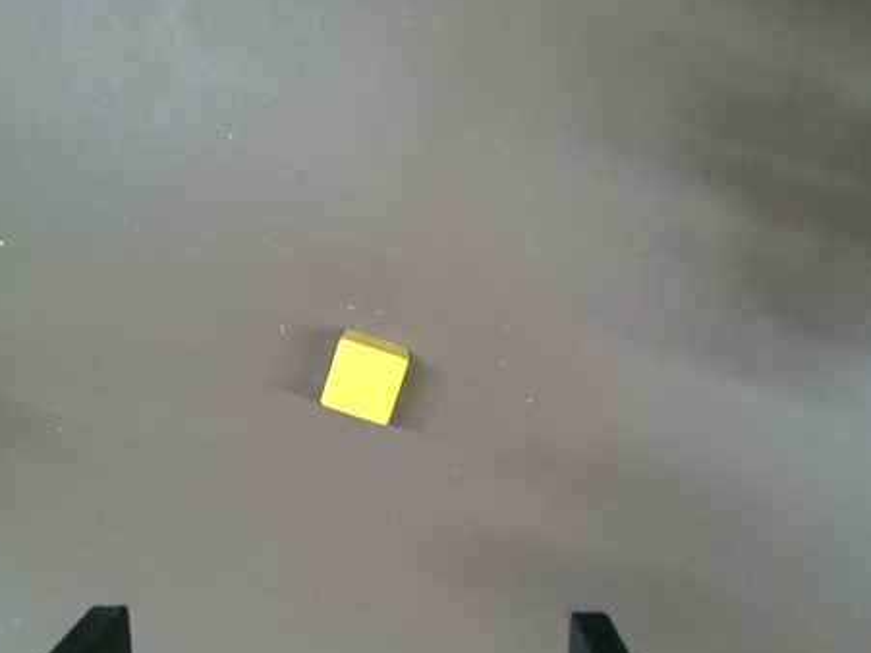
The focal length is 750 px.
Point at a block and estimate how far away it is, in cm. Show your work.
Position in the image: (365, 377)
Opposite edges: (352, 415), (378, 338)
Size in the image = sqrt((378 - 352)^2 + (415 - 338)^2) = 81 px
True size ≈ 5.6 cm
Depth = focal length * true size / size in the image = 750 * 5.6 / 81 = 51.9 cm
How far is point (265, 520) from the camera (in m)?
0.59
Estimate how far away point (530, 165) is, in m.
0.54
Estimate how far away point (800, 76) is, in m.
0.52
